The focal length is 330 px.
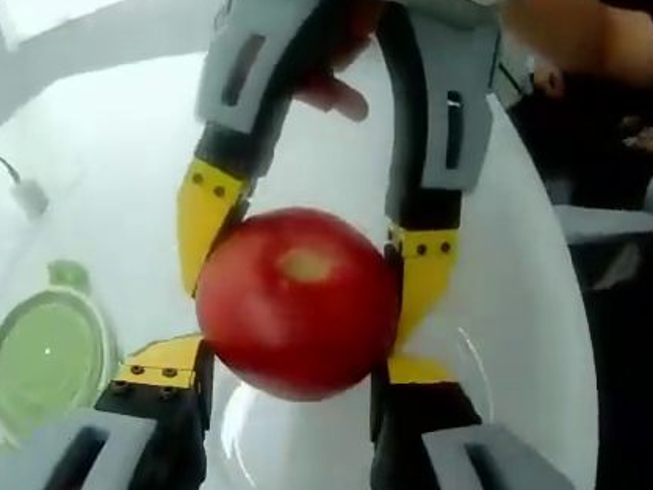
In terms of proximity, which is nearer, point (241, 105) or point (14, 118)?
point (241, 105)

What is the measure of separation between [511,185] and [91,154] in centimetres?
55.5

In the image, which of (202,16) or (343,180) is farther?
(202,16)

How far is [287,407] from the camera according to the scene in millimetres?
193

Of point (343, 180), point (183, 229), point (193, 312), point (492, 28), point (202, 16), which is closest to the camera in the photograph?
point (492, 28)

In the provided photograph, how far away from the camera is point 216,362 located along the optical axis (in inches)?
8.29

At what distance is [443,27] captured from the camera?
85mm

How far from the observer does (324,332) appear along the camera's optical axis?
89mm

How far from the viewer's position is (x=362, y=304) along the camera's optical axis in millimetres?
96

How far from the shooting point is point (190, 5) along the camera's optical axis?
896 millimetres

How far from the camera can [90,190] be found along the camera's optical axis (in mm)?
334

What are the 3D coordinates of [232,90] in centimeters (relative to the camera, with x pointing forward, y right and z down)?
(9.9, -3.1, -5.2)

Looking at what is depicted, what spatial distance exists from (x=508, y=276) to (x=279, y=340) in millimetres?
228

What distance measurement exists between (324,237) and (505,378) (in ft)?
0.601

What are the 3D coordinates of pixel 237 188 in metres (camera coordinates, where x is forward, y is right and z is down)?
(0.108, -0.030, -0.019)

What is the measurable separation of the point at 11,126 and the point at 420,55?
0.986 meters

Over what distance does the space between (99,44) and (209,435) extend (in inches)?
63.01

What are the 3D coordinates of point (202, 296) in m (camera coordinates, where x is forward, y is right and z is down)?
(0.100, -0.039, 0.017)

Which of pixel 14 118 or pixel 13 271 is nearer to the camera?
pixel 13 271

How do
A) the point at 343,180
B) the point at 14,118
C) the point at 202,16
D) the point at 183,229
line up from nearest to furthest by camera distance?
the point at 183,229 → the point at 343,180 → the point at 14,118 → the point at 202,16

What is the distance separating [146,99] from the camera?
1.606 ft

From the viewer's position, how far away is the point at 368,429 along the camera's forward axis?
0.600 ft

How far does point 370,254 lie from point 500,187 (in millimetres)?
269
